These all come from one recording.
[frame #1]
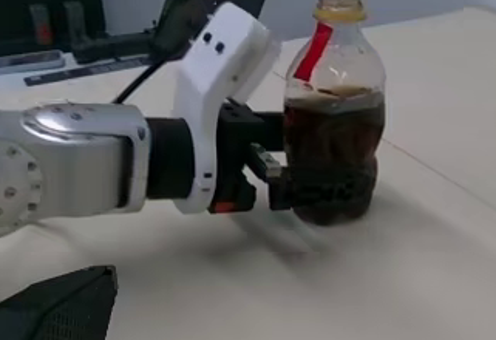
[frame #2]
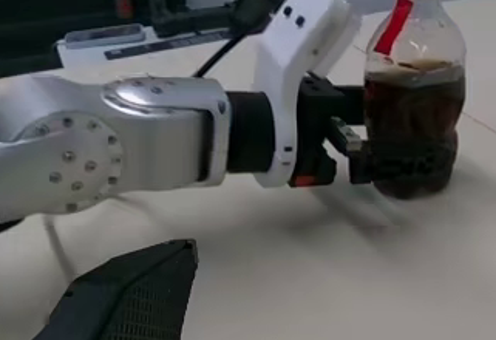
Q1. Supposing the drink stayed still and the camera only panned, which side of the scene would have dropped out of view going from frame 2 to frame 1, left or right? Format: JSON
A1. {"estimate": "left"}

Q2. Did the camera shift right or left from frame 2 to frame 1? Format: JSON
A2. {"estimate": "right"}

